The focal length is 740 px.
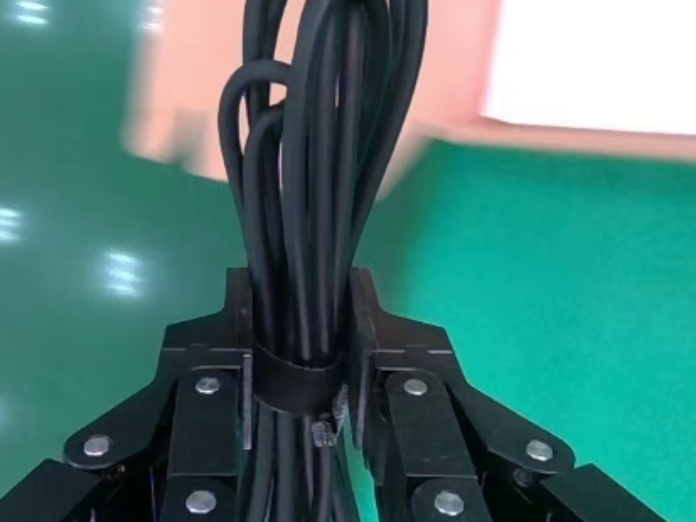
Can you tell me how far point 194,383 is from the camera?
12.1cm

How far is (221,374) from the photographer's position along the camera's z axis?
12.5 centimetres

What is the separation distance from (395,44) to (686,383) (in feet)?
0.905

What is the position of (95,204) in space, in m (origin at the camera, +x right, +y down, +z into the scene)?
(-0.221, -0.049, 0.619)

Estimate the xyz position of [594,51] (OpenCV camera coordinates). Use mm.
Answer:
(117, -102, 374)

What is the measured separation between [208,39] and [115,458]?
16.37 inches

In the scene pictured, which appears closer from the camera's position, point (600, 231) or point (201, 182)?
point (600, 231)

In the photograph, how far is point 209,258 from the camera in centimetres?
54.2

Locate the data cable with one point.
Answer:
(321, 118)

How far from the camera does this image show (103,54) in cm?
60.4

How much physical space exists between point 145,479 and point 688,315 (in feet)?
1.015

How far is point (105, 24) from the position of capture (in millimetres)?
602

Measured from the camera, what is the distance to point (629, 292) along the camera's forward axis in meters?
0.370

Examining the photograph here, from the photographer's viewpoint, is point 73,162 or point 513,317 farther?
point 73,162

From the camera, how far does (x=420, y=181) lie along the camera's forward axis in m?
0.434

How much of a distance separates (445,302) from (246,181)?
293mm

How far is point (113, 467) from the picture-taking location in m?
0.101

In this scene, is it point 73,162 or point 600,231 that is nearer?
point 600,231
